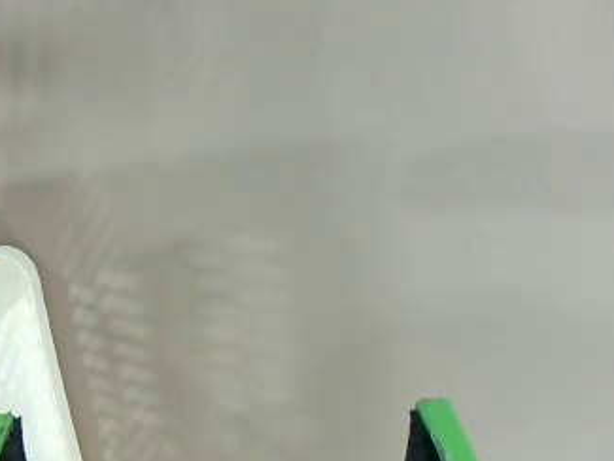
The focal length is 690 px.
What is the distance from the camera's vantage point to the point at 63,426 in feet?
0.97

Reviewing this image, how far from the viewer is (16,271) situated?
0.28 meters

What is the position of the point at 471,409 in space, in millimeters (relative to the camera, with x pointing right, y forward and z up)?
(80, 316, -85)

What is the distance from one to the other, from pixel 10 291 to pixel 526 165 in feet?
0.74

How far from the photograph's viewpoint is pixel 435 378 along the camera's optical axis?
0.31 meters

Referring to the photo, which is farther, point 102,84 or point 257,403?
point 257,403

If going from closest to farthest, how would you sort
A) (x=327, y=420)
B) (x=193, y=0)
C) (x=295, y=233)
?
(x=193, y=0)
(x=295, y=233)
(x=327, y=420)

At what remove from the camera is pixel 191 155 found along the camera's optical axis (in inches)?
11.09

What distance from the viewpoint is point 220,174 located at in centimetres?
28.4

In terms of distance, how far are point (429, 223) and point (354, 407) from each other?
92 mm

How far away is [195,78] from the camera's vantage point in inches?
10.79

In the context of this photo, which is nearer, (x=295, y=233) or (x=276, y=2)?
(x=276, y=2)

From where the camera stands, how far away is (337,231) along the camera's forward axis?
29.2 cm

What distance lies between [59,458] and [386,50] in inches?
9.16

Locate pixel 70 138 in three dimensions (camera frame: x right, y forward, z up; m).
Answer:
(-0.100, 0.277, 0.039)

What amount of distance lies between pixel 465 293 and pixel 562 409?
0.08 m

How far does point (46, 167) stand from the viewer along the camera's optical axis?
11.00 inches

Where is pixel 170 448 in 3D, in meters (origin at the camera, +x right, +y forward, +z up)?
(-0.064, 0.314, -0.105)

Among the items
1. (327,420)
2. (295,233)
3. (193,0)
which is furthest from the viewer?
(327,420)

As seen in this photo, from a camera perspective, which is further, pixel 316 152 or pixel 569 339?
pixel 569 339

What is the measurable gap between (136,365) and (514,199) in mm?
185

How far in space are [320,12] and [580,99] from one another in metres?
0.12

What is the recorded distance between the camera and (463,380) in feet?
1.02
